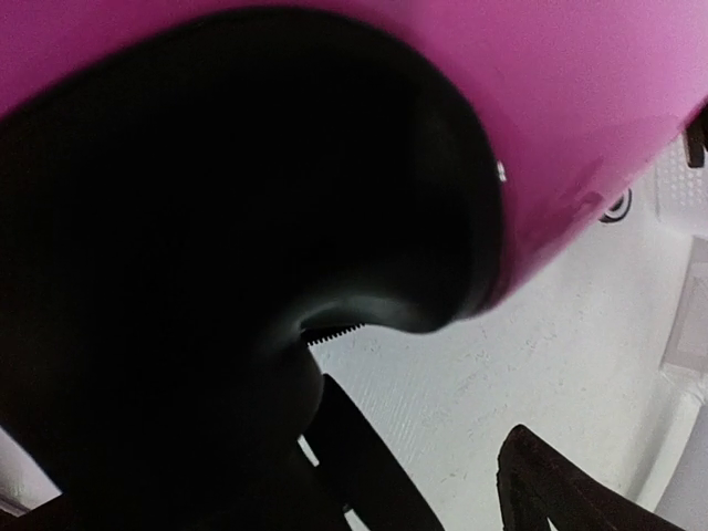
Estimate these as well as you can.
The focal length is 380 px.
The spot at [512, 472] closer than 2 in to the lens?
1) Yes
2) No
2)
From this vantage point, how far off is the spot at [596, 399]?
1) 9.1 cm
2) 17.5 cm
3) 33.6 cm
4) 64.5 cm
3)
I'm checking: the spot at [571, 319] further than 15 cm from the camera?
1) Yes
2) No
1)
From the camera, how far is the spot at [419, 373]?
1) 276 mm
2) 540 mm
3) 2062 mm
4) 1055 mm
1)
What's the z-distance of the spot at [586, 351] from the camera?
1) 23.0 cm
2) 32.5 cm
2)
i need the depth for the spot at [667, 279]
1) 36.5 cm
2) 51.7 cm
1)
